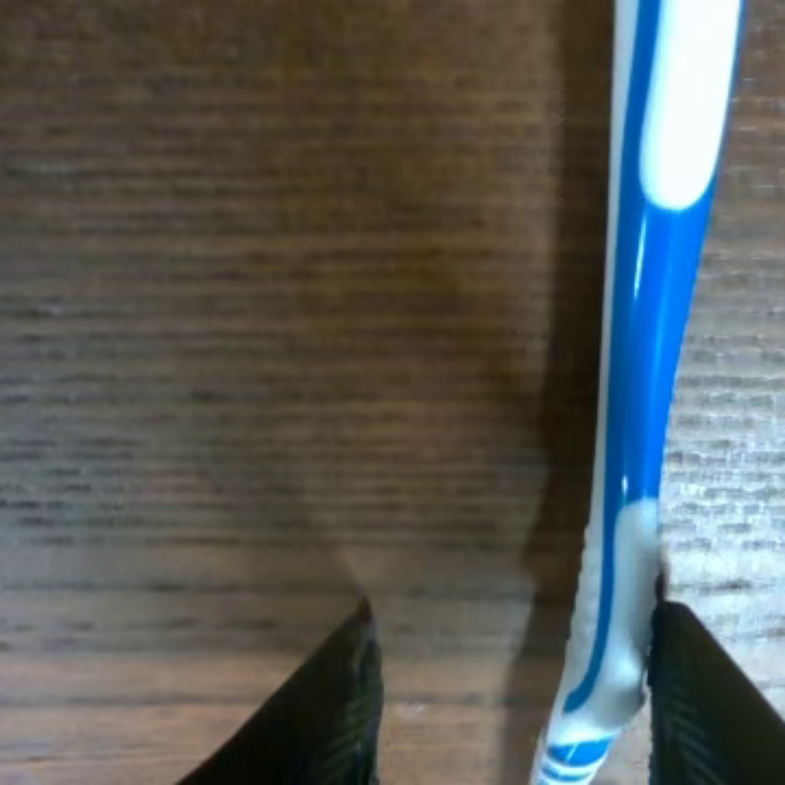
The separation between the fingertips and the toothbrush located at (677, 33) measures 3 inches.
